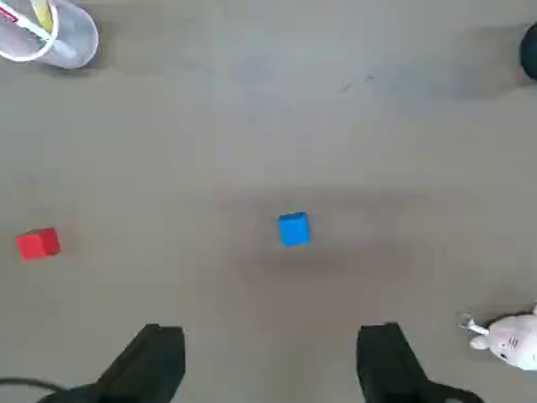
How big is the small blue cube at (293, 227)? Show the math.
Actual size ≈ 4.3 cm
Edges: (291, 213), (297, 244)
Size in the image = √((297 − 291)² + (244 − 213)²) = 32 px
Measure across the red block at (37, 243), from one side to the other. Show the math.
Actual size ≈ 3.8 cm
Edges: (35, 230), (40, 257)
Size in the image = √((40 − 35)² + (257 − 230)²) = 27 px
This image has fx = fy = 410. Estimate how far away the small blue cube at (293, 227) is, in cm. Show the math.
Depth = focal length × actual size ÷ size in the image = 410 × 4.3 ÷ 32 = 55.1 cm
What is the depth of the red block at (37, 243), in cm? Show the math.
Depth = focal length × actual size ÷ size in the image = 410 × 3.8 ÷ 27 = 57.7 cm
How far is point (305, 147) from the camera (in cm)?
55.8
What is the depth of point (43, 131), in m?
0.561
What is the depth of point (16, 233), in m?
0.592
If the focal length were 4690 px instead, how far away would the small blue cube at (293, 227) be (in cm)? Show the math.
Depth = focal length × actual size ÷ size in the image = 4690 × 4.3 ÷ 32 = 630.2 cm
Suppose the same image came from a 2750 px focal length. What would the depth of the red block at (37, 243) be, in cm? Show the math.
Depth = focal length × actual size ÷ size in the image = 2750 × 3.8 ÷ 27 = 387.0 cm
